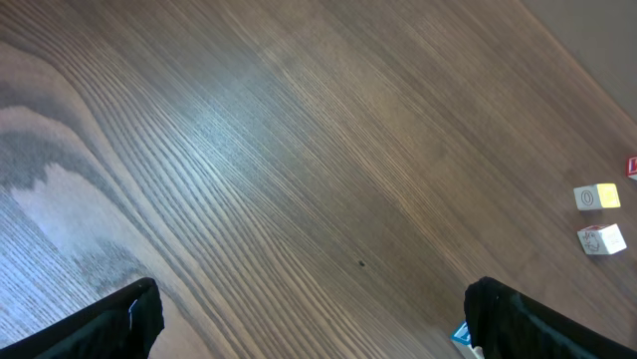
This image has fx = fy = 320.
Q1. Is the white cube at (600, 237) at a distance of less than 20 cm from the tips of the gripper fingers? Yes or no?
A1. No

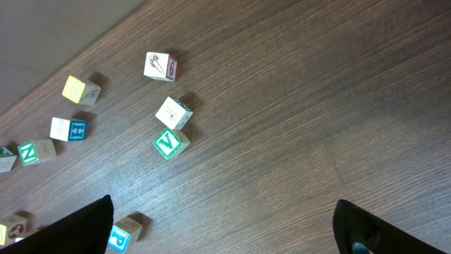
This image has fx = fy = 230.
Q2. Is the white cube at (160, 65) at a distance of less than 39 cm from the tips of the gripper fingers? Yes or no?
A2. Yes

